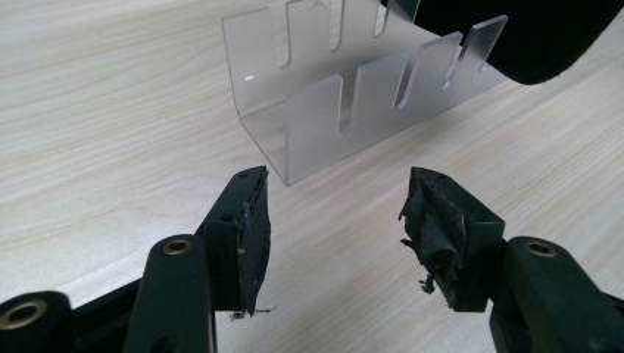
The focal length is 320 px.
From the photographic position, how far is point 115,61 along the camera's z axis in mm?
250

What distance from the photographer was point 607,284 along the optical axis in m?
0.17

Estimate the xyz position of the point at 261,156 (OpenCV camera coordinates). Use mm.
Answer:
(-33, -13, 205)

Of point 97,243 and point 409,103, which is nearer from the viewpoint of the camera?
point 97,243

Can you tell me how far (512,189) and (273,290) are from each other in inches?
6.39

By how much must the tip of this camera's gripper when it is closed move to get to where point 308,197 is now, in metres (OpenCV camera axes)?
(-0.012, 0.005, 0.076)

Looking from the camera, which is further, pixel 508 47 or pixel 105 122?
pixel 105 122

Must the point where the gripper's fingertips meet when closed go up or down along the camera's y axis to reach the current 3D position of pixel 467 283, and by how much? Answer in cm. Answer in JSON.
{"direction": "down", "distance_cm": 1.8}

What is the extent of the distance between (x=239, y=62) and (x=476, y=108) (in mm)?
180

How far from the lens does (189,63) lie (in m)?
0.25

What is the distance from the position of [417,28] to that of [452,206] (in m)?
0.21

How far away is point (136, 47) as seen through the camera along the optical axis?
261 millimetres

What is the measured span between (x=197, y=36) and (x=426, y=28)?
18.7 cm

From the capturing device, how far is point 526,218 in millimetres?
191

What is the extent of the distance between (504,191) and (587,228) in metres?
0.05

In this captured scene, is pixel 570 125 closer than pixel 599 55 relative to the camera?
Yes

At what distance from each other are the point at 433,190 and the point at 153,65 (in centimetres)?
24.4

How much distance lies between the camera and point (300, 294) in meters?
0.16

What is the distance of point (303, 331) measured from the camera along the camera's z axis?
0.483 feet

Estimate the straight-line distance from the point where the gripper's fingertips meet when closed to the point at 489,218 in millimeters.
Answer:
51

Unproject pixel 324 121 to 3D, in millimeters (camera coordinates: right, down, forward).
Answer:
(6, -27, 158)

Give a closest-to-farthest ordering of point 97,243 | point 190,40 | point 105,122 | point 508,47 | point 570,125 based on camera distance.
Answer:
point 97,243
point 508,47
point 105,122
point 570,125
point 190,40

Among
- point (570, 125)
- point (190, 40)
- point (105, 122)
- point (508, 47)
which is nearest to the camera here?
point (508, 47)

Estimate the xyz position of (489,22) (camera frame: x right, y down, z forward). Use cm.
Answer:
(9.8, -8.5, 17.6)

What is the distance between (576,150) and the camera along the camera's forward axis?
0.734 feet

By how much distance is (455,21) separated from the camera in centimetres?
21.2

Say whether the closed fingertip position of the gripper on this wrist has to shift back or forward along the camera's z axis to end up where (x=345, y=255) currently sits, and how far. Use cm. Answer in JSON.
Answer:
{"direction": "forward", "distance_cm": 5.6}
